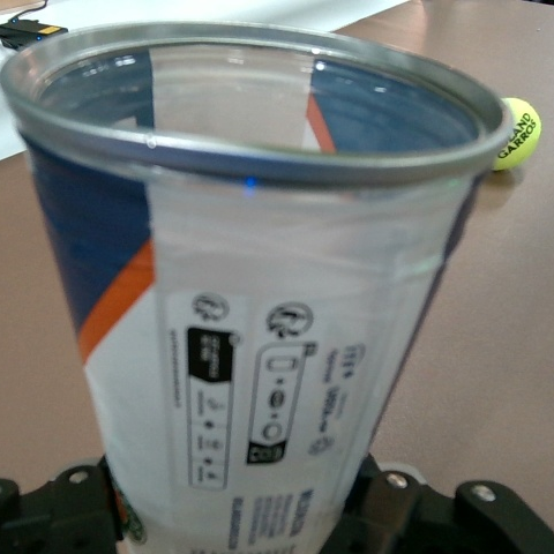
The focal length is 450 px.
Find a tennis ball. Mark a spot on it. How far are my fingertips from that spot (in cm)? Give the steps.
Where the fingertips would meet: at (242, 451), depth ≈ 16.4 cm
Tennis ball: at (526, 121), depth ≈ 40.7 cm
Ahead = object depth - fingertip depth = 40.7 - 16.4 = 24.3 cm
Right of the fingertips ≈ 24.6 cm
Down from the fingertips ≈ -20.9 cm
Distance = sqrt(ahead^2 + right^2 + down^2) = sqrt(24.3^2 + 24.6^2 + (-20.9)^2) = 40.4 cm
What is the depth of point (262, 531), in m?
0.103
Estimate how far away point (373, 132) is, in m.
0.129
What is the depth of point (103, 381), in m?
0.088
